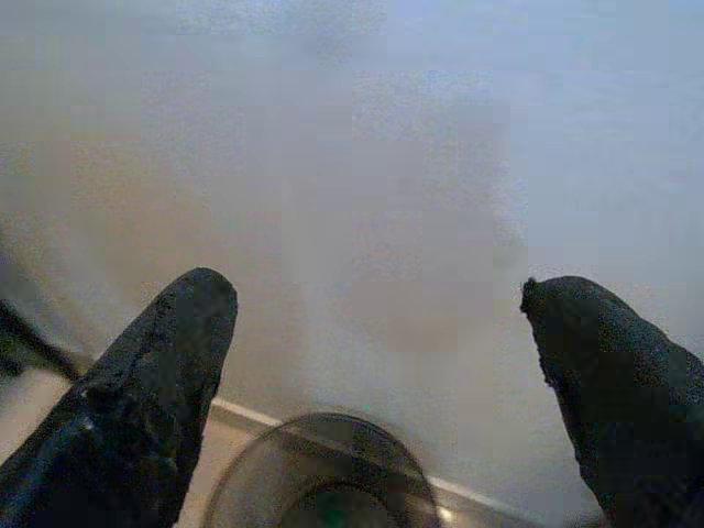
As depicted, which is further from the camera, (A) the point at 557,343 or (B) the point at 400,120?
(B) the point at 400,120

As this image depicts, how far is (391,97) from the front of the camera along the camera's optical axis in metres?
0.20

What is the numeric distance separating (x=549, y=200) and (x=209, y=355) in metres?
0.18

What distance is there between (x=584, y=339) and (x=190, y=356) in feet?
0.23

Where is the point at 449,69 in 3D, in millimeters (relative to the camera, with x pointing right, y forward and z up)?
(39, 180, 78)

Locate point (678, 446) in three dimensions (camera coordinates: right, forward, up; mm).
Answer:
(44, 61, -25)

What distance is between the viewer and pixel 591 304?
8.4 cm

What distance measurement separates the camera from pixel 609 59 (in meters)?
0.16

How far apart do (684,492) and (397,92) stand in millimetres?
174

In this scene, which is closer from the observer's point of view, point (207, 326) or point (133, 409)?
point (133, 409)

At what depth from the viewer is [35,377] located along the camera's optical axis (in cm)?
82.7

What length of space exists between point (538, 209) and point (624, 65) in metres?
0.07

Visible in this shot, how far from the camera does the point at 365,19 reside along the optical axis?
177mm

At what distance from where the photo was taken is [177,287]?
3.48 inches

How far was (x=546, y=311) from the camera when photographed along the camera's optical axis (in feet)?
0.31

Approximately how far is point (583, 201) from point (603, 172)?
18 millimetres

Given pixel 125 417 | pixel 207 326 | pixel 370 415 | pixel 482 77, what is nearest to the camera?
pixel 125 417

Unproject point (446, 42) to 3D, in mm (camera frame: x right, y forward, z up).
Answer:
(36, 173, 85)

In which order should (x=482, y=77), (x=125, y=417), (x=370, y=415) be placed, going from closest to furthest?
(x=125, y=417) < (x=482, y=77) < (x=370, y=415)

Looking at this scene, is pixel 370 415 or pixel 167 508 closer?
pixel 167 508

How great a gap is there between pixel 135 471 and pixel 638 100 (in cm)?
19.2

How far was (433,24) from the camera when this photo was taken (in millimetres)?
169

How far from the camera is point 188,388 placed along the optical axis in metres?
0.07
